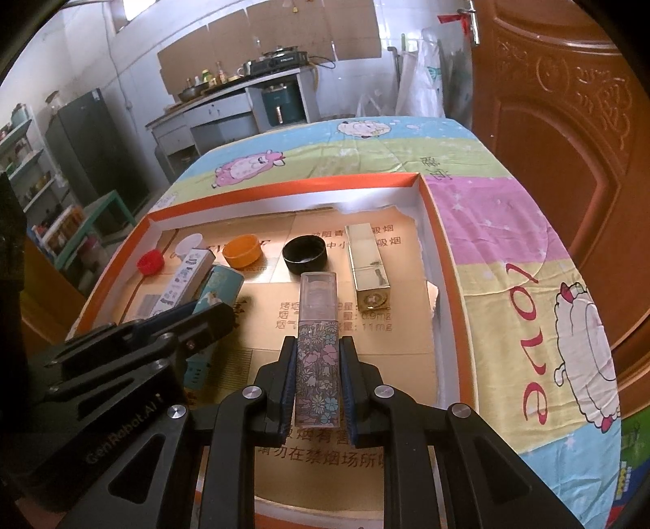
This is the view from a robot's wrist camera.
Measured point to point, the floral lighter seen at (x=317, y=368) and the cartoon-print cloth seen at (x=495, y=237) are 17.1 cm apart.
